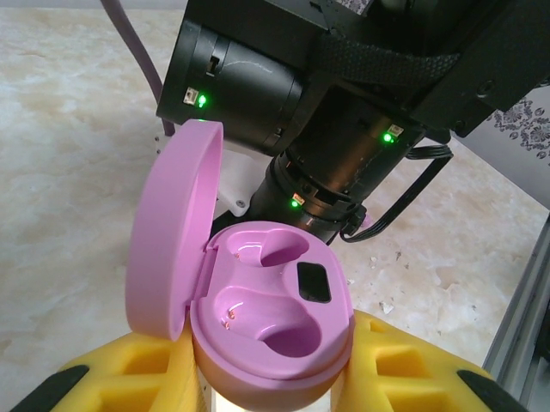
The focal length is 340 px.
For the surface at 361,56 versus the purple charging case @ 270,309, the deeper object is the surface at 361,56.
The actual distance between the purple charging case @ 270,309 and the surface at 369,249 is close to 12.7 in.
Looking through the camera, the surface at 528,304 is about 16.4 in away.
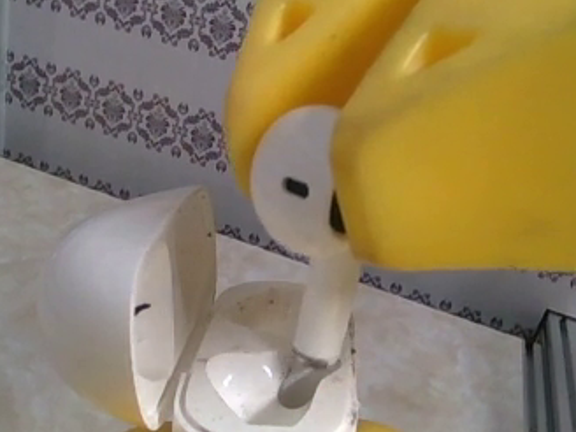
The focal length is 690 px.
For the whitish earbud @ 320,308 versus the surface at 439,304, the deeper object is the surface at 439,304.
The actual distance between the surface at 16,236 and the whitish earbud @ 320,308 is close to 25.9 in.
Looking through the camera, the surface at 2,97 is about 34.4 in away.
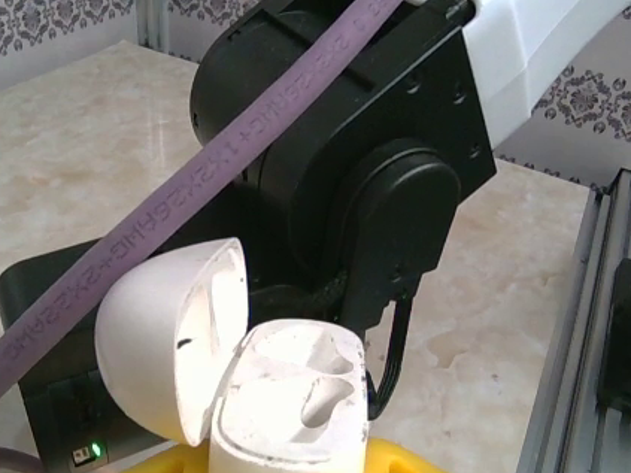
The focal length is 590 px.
For the surface at 376,351 versus the surface at 396,261, the deeper object is the surface at 376,351.
The actual distance between the surface at 396,261 and the surface at 151,176 is close to 19.9 in.
Looking through the camera, the surface at 302,352 is about 3.7 in away.
